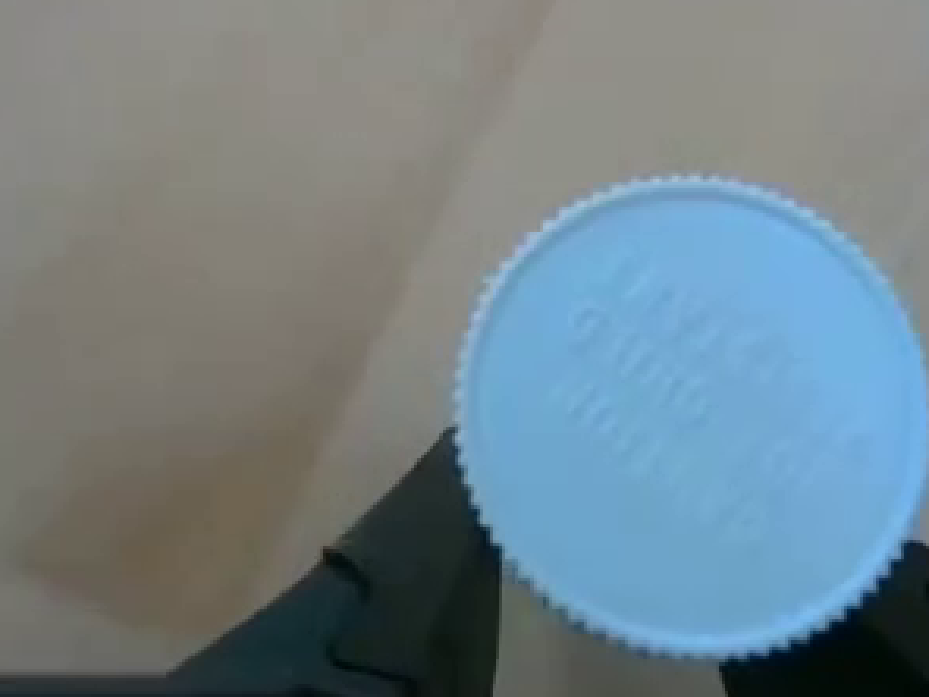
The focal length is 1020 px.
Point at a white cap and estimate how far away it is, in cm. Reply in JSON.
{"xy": [695, 419], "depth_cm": 5.7}
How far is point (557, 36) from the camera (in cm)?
14.8
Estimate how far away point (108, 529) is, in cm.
11.7
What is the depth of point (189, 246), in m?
0.127
